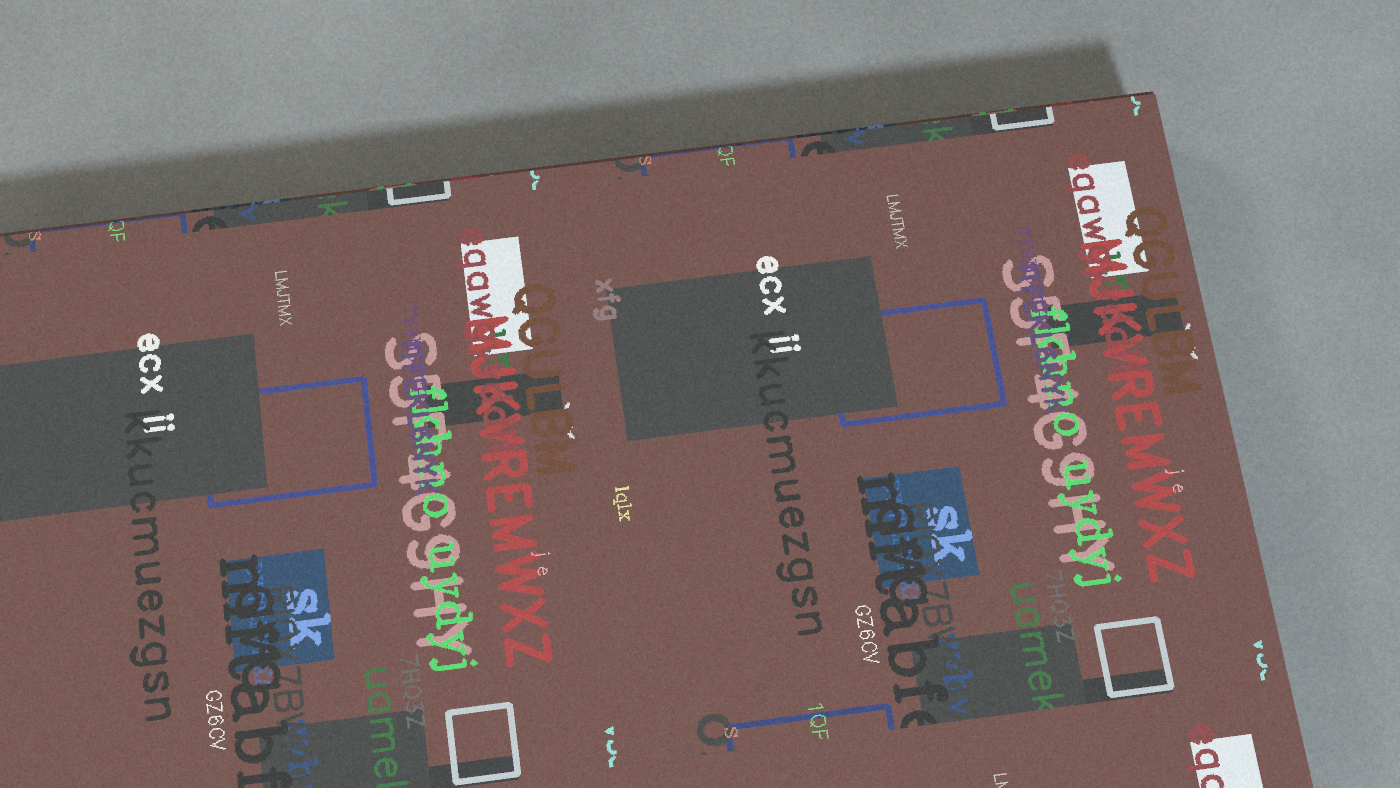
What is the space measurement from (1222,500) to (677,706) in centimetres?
7.7

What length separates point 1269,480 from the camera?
1.484 feet

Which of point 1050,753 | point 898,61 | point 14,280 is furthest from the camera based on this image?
point 898,61

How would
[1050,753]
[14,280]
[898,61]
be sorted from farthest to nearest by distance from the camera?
1. [898,61]
2. [14,280]
3. [1050,753]

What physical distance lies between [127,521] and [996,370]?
117 mm

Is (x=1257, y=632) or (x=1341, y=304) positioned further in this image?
(x=1341, y=304)

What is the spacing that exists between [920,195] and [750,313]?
1.17 inches

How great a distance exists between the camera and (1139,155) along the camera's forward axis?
0.458 meters

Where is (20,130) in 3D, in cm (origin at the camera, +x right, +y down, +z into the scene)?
(-9.8, -3.8, 47.7)

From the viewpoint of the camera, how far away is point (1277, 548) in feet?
1.470

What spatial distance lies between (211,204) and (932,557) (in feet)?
0.387

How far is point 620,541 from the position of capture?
433 millimetres

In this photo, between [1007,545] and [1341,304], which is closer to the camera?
[1007,545]

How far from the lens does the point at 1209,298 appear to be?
0.464 metres

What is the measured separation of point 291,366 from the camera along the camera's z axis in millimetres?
444

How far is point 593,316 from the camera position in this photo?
0.447 m

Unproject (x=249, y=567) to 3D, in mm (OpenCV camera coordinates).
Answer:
(-59, 23, 432)

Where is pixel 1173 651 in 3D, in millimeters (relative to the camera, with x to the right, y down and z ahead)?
(61, 33, 426)

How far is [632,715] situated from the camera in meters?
0.423

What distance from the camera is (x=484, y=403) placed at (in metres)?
0.442

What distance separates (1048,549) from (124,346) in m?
0.127

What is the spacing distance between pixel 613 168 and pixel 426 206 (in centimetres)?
2.6
